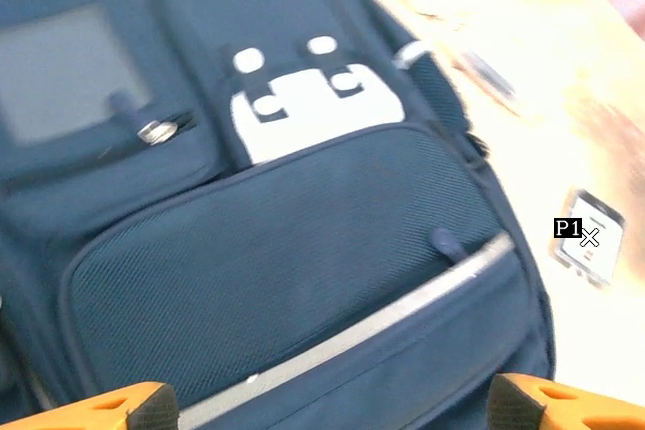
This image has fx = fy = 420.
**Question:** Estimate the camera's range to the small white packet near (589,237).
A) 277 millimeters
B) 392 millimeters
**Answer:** B

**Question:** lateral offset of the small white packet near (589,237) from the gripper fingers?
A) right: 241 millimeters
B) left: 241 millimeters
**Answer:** A

